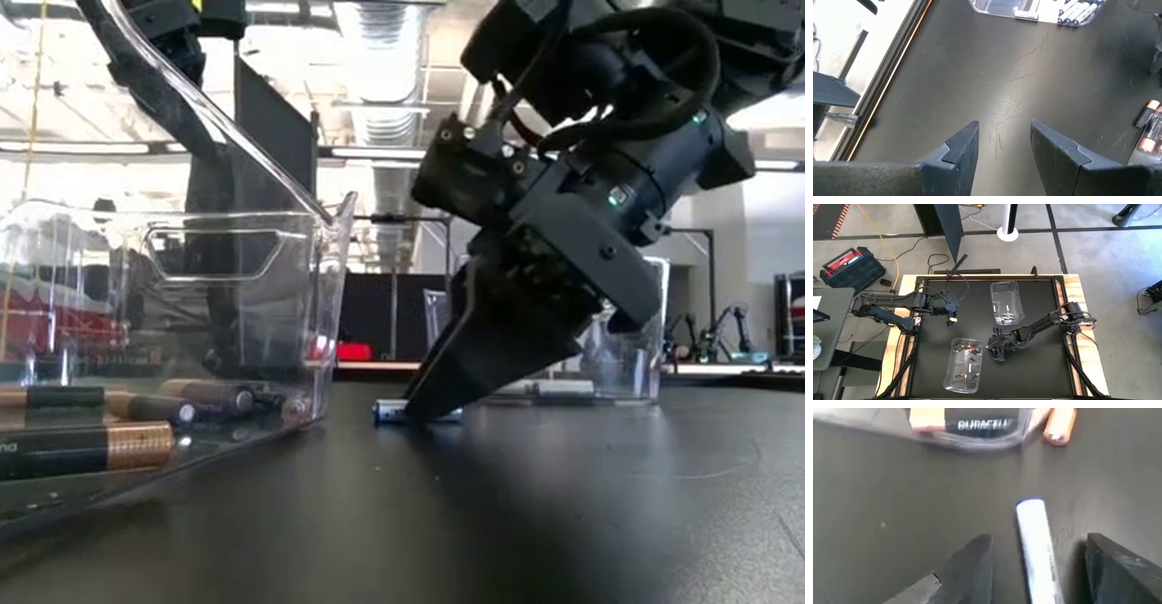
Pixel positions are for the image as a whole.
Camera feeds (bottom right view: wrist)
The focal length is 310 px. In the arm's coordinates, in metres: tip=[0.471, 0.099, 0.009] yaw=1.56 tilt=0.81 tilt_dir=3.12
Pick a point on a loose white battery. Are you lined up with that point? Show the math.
Loose white battery: pixel (1040, 565)
Spot straight below the gripper: (1034, 552)
Offset right in the image ~ 0.002 m
Offset up in the image ~ -0.005 m
Image right, in the arm's axes = (cos(yaw), sin(yaw)) = (cos(1.56), sin(1.56)) = (0.011, 1.000)
Image up, in the arm's axes = (-sin(yaw), cos(yaw)) = (-1.000, 0.011)
Move = offset right * image right + offset up * image up = 0.002 * (0.011, 1.000) + (-0.005) * (-1.000, 0.011) = (0.005, 0.002) m
New position = tip + move = (0.471, 0.099) + (0.005, 0.002) = (0.476, 0.101) m
Distance to move = sqrt(0.005**2 + 0.002**2) = 0.005 m
Lined up (within 0.02 m)? 0.005 < 0.02, so yes
